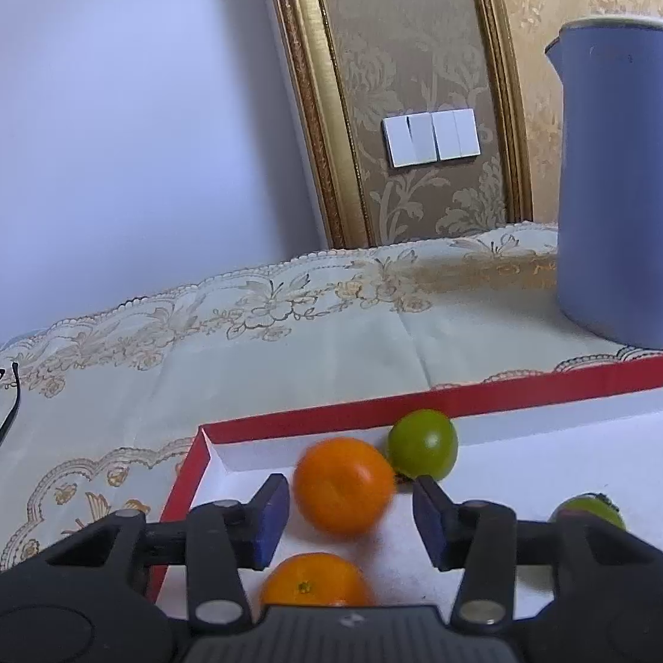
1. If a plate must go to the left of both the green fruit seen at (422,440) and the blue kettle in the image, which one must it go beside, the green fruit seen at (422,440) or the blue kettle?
The green fruit
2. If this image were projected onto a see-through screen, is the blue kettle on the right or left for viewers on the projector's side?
Right
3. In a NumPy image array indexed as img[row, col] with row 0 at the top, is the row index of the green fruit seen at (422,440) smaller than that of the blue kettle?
No
